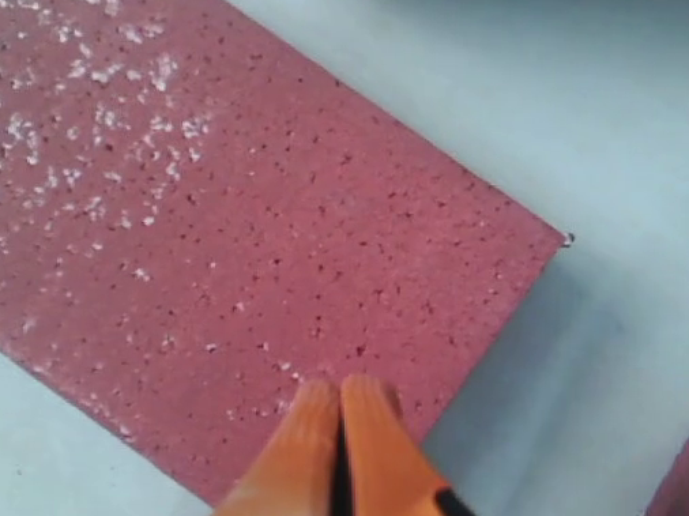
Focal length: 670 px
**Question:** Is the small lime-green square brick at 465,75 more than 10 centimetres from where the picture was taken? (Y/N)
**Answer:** small lime-green square brick not visible

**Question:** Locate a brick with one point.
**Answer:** 187,199

